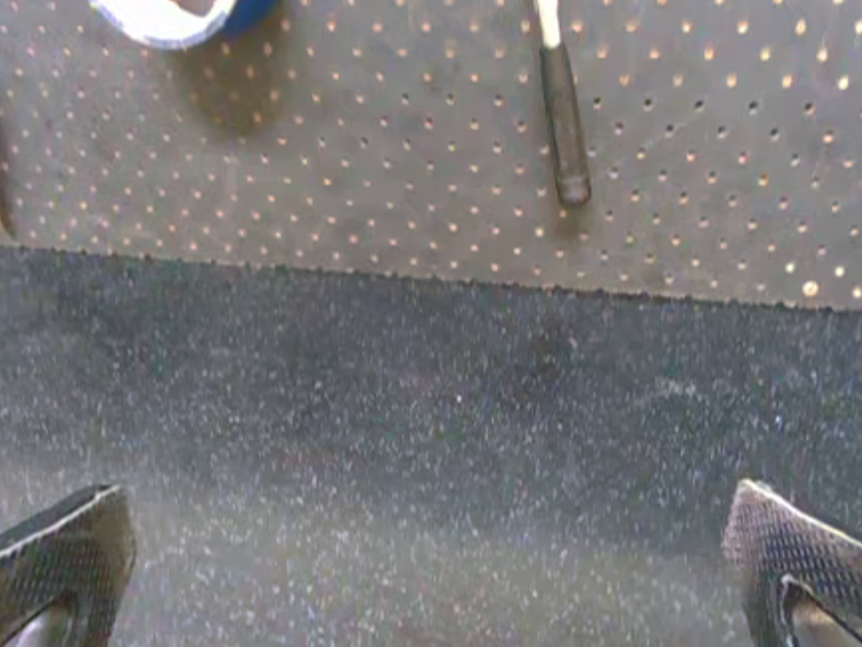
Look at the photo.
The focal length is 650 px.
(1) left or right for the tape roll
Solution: Left.
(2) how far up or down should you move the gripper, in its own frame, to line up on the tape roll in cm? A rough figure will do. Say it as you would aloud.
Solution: Five centimetres up.
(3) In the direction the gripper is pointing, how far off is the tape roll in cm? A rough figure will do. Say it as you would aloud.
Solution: Twenty-nine centimetres.
